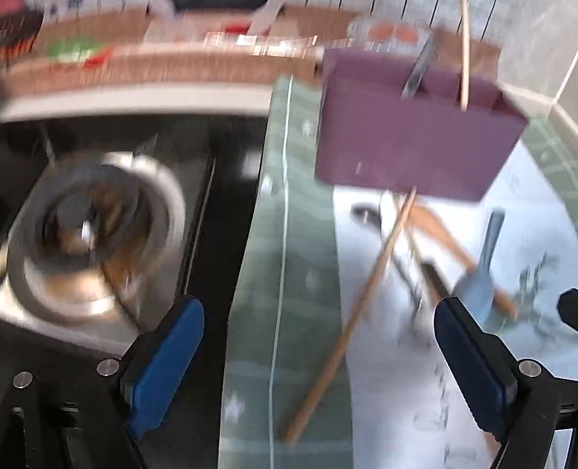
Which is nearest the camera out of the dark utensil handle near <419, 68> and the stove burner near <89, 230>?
stove burner

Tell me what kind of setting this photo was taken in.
It looks like a kitchen counter next to a stove.

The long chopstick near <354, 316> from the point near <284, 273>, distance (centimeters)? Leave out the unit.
5.8

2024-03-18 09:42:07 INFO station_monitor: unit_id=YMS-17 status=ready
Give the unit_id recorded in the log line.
The unit_id is YMS-17.

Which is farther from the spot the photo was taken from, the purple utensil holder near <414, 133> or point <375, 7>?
point <375, 7>

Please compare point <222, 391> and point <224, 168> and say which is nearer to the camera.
point <222, 391>

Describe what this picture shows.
A gripper's two blue-padded fingers reach over a counter with a purple container, a long wooden stick and several utensils, beside a black stovetop with a round burner.

